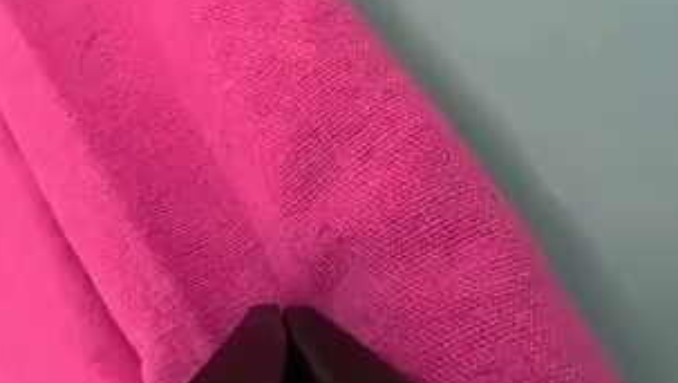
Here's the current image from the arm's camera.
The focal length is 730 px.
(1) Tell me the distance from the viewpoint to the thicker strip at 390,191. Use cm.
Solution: 11.4
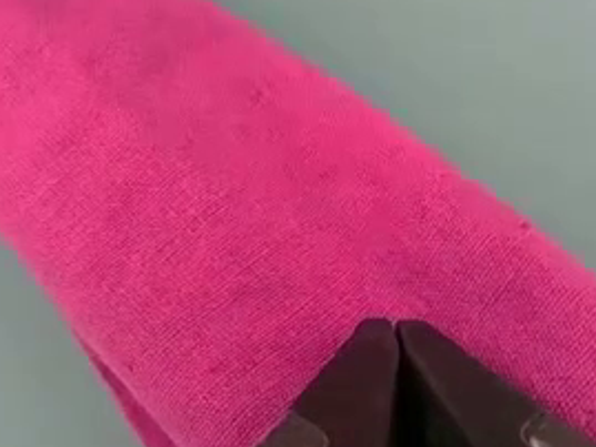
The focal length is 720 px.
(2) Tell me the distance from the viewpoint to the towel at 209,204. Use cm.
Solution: 13.5
